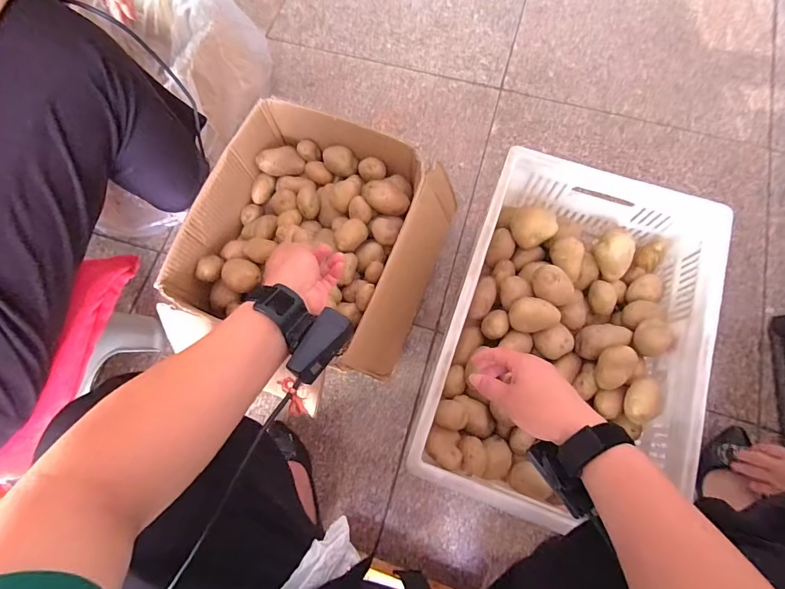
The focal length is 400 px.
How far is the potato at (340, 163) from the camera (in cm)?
74.4
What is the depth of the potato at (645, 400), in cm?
52.9
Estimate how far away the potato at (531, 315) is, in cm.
56.7
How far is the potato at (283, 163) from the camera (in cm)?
74.6
